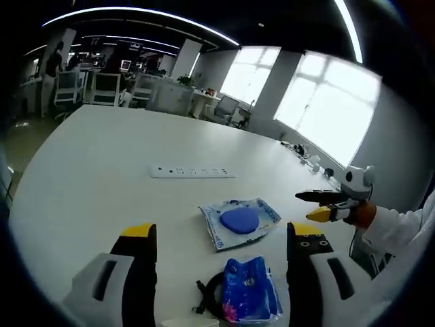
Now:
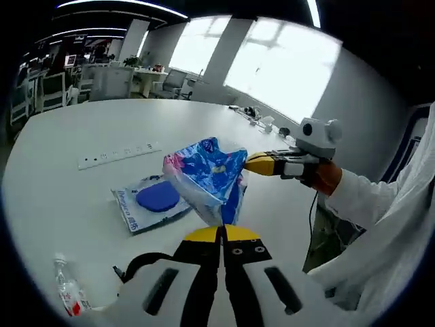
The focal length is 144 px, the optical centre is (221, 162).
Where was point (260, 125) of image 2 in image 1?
[309, 164]
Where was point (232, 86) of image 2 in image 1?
[281, 120]
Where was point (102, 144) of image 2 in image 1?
[176, 157]
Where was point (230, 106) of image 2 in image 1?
[281, 142]
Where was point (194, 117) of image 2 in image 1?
[255, 149]
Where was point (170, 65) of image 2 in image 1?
[221, 91]
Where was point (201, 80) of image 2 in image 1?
[252, 110]
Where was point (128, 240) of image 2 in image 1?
[210, 256]
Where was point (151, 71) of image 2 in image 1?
[204, 93]
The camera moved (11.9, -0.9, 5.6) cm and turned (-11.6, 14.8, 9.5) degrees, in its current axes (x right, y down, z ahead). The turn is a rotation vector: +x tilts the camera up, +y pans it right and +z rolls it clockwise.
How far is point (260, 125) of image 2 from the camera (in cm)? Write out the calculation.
Match in image 1: (309, 164)
Lens distortion: too large to triangulate
Depth ≈ 135.7 cm
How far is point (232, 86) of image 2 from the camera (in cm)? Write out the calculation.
Match in image 1: (281, 120)
Lens distortion: too large to triangulate
Depth ≈ 249.8 cm
